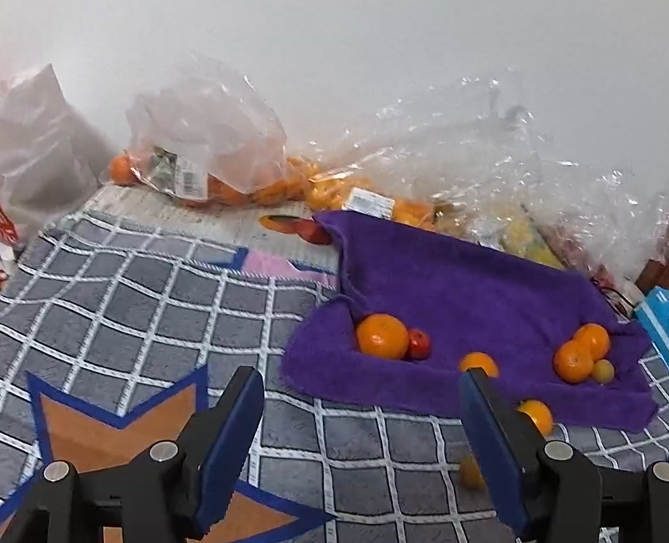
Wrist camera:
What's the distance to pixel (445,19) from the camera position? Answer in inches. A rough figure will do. Looks like 16 inches.
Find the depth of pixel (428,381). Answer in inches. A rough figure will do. Pixel (428,381) sits about 10 inches away.
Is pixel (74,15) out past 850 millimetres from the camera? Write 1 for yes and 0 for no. 0
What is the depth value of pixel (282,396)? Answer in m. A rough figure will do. The camera is 0.24 metres from pixel (282,396).
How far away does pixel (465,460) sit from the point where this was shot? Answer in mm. The depth is 226 millimetres.
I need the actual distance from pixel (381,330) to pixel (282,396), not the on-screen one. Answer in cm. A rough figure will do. 9 centimetres or so.
